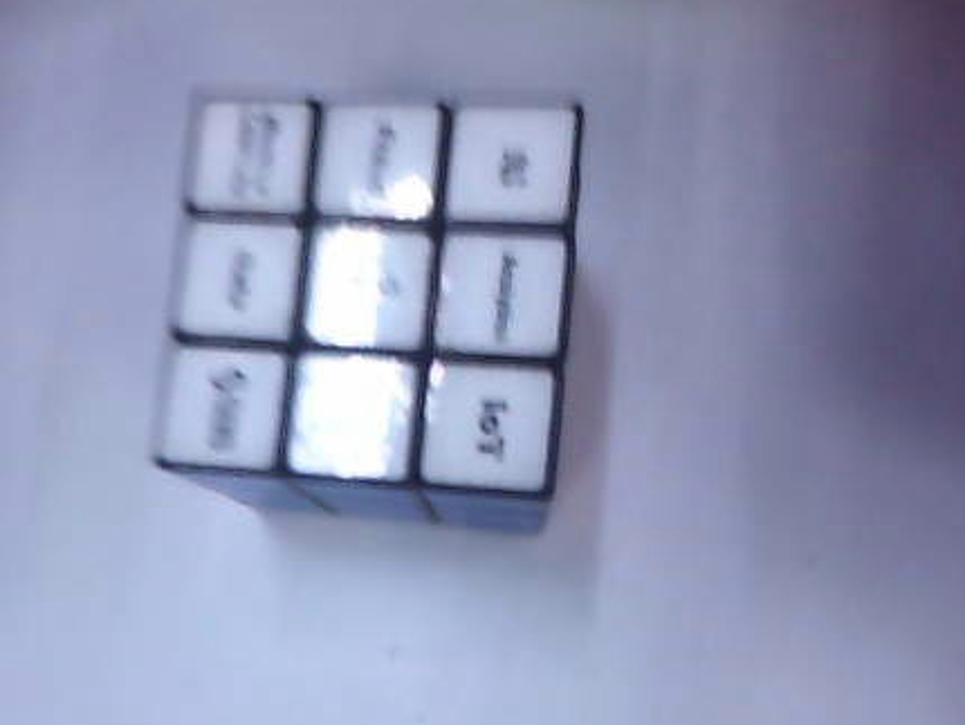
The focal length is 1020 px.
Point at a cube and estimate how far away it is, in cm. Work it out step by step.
Pixel: (375, 265)
Opposite edges: (176, 291), (565, 320)
Size in the image = √((565 − 176)² + (320 − 291)²) = 390 px
Actual size ≈ 5.7 cm
Distance = focal length × actual size / size in the image = 1020 × 5.7 / 390 = 14.9 cm
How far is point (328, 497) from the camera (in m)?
0.166
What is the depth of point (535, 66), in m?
0.207
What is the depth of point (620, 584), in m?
0.191
